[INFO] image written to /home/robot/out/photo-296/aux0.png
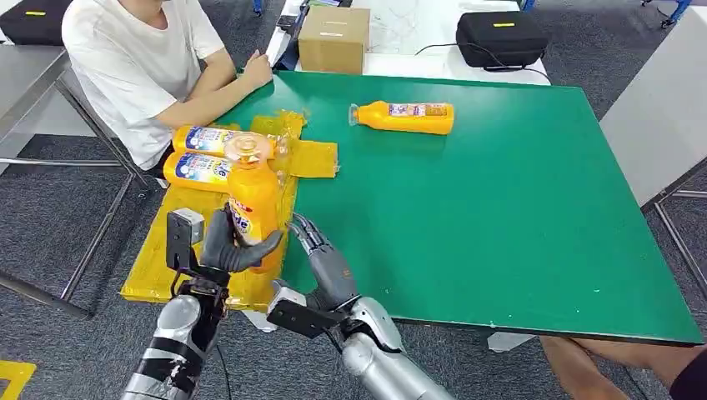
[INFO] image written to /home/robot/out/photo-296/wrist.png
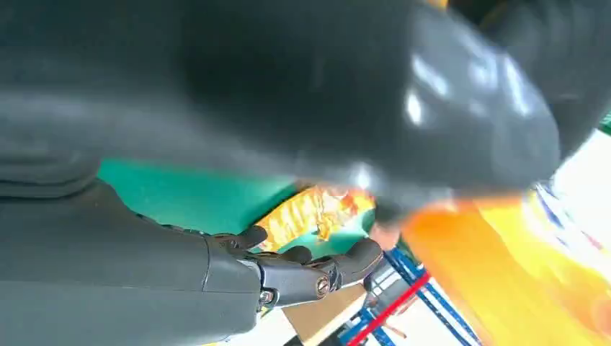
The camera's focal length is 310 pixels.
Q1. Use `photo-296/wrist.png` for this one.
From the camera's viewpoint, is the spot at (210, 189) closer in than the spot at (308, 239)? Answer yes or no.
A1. Yes

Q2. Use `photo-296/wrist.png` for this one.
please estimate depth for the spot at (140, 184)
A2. Roughly 28.2 cm

